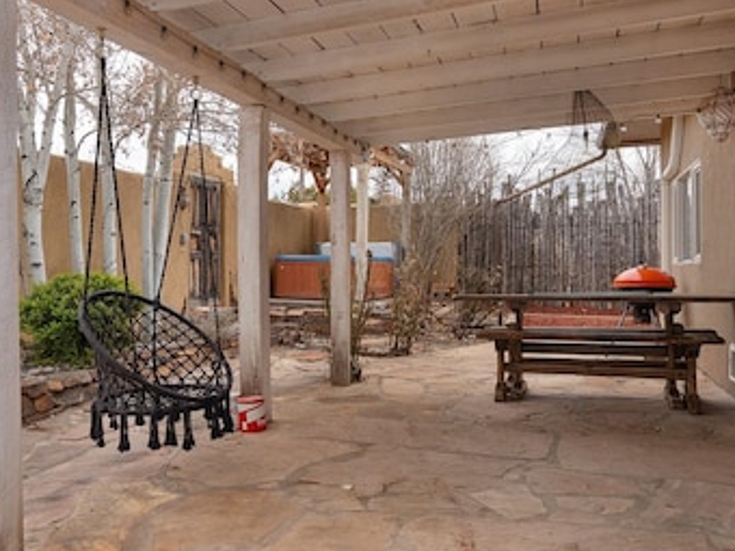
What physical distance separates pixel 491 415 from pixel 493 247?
18.8 ft

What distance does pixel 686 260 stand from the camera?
7.99 m

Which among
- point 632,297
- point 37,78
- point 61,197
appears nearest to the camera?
point 632,297

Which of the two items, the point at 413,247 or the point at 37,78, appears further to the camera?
the point at 413,247

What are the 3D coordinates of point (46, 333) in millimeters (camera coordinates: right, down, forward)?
(-2457, 449, 5479)

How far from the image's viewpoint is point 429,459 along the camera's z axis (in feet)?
13.0

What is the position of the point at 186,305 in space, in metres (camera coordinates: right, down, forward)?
(-2.41, 0.40, 9.70)

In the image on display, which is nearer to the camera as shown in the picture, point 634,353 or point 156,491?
point 156,491

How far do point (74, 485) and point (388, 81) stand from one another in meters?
3.04

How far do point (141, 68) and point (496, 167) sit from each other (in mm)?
5453

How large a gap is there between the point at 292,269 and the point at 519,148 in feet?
13.3

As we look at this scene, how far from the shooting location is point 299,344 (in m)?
8.88

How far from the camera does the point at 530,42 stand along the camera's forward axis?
401 cm

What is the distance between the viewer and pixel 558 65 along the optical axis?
14.7 feet

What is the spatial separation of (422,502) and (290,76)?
2.58 meters

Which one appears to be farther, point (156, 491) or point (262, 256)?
point (262, 256)

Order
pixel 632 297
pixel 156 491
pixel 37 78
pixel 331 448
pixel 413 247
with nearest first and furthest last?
1. pixel 156 491
2. pixel 331 448
3. pixel 632 297
4. pixel 37 78
5. pixel 413 247

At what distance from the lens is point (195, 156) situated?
414 inches

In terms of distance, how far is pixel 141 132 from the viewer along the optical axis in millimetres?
7395

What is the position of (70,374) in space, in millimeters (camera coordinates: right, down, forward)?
(-2179, 729, 5286)

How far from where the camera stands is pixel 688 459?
4.09 meters

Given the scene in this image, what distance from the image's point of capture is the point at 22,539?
256 cm

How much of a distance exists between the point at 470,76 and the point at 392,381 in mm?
2830
